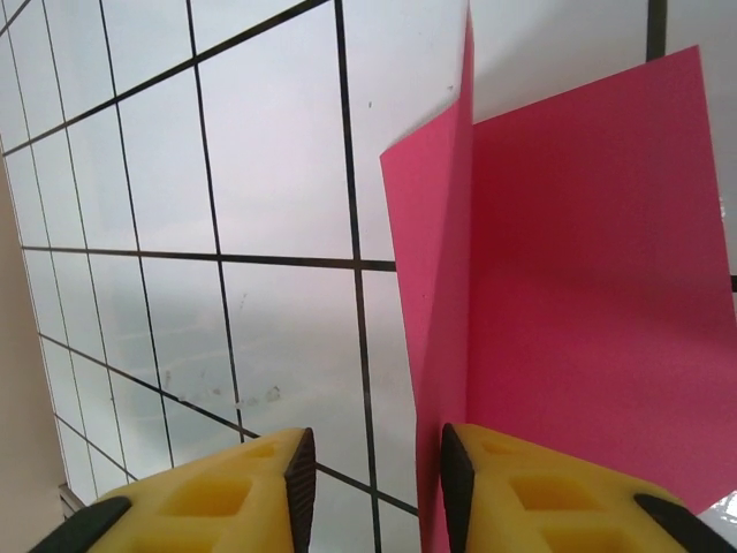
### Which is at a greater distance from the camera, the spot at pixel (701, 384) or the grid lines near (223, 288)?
The grid lines near (223, 288).

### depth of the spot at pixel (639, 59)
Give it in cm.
Around 10.8cm.

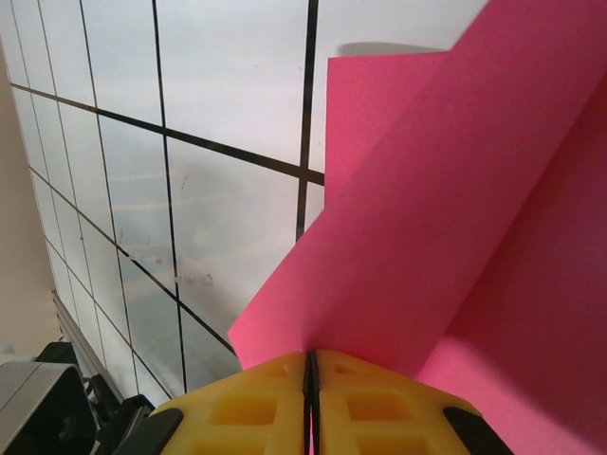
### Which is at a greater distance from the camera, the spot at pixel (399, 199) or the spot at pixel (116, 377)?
The spot at pixel (116, 377).

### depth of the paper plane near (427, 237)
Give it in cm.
Around 7.2cm.

